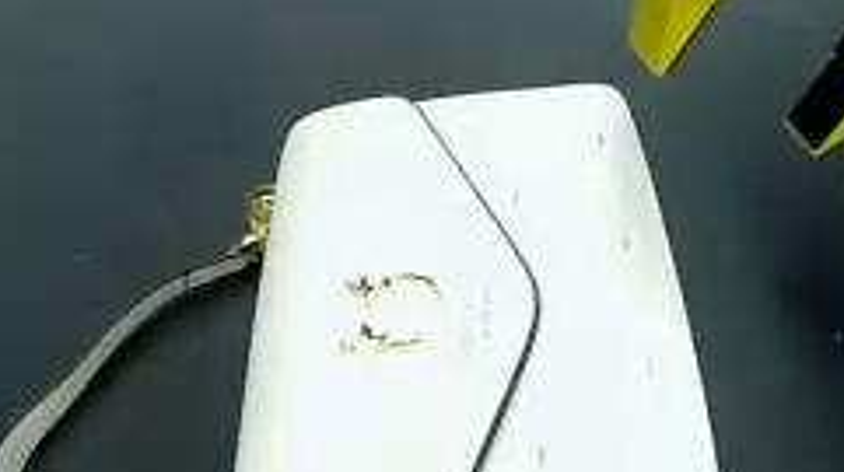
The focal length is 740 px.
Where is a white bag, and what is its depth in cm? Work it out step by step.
Location: (467, 368)
Edges: (246, 381), (698, 381)
Span in the image = 698 - 246 = 452 px
True span ≈ 13.5 cm
Depth = focal length × true span / span in the image = 740 × 13.5 / 452 = 22.1 cm
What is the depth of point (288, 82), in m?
0.377
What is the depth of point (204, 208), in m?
0.334
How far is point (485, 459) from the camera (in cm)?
19.0
